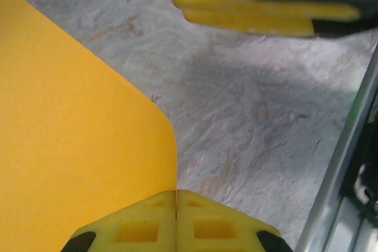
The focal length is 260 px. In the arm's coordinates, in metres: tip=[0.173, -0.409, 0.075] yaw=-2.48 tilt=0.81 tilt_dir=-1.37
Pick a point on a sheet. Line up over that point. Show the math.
Sheet: at (56, 147)
Where the gripper would land: (139, 197)
Offset right in the picture ≈ -0.041 m
Offset up in the picture ≈ 0.023 m
Picture right, in the arm's axes = (cos(yaw), sin(yaw)) = (cos(-2.48), sin(-2.48)) = (-0.789, -0.614)
Picture up, in the arm's axes = (-sin(yaw), cos(yaw)) = (0.614, -0.789)
Move = offset right * picture right + offset up * picture up = -0.041 * (-0.789, -0.614) + 0.023 * (0.614, -0.789) = (0.046, 0.007) m
Target = tip + move = (0.173, -0.409) + (0.046, 0.007) = (0.219, -0.402) m
Length of the move = sqrt(0.046^2 + 0.007^2) = 0.047 m
Lined up already (within 0.02 m)? 0.047 >= 0.02, so no
